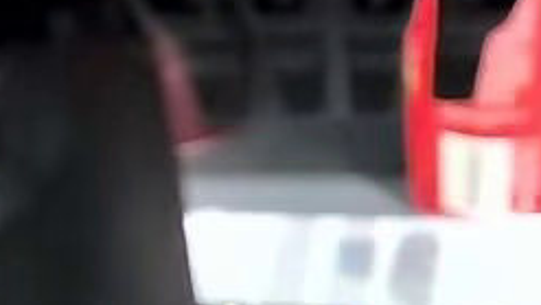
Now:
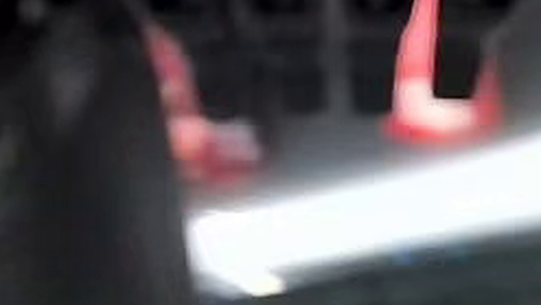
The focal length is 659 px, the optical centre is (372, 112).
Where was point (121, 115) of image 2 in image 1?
on the gripper
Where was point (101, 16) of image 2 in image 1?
on the gripper
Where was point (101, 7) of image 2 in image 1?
on the gripper
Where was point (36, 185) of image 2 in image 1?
on the gripper
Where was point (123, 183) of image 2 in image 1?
on the gripper
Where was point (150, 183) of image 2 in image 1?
on the gripper
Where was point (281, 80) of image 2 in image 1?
on the gripper
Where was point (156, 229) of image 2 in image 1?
on the gripper
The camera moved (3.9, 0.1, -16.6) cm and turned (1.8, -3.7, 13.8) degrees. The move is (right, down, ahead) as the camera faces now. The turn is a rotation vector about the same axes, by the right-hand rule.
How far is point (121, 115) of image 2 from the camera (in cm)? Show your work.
Match in image 1: it moves with the camera, so can't triangulate
Depth ≈ 6.7 cm
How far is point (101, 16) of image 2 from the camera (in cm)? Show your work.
Match in image 1: it moves with the camera, so can't triangulate
Depth ≈ 6.3 cm
